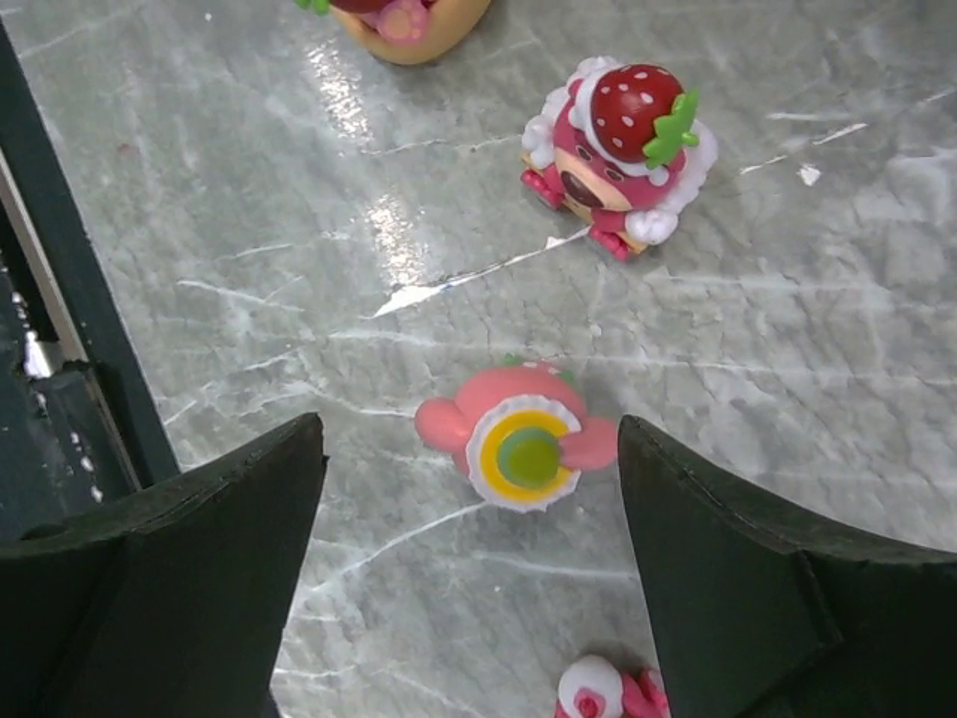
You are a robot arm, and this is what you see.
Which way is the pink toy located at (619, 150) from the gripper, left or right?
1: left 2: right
2

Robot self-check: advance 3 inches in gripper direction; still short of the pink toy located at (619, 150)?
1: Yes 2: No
2

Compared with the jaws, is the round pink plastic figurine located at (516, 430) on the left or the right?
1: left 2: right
2

